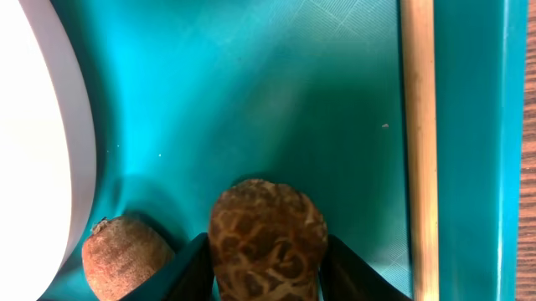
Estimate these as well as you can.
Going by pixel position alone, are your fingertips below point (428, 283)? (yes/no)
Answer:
No.
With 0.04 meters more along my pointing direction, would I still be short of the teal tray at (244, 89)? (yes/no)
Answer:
No.
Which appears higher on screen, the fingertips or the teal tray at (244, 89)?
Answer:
The teal tray at (244, 89).
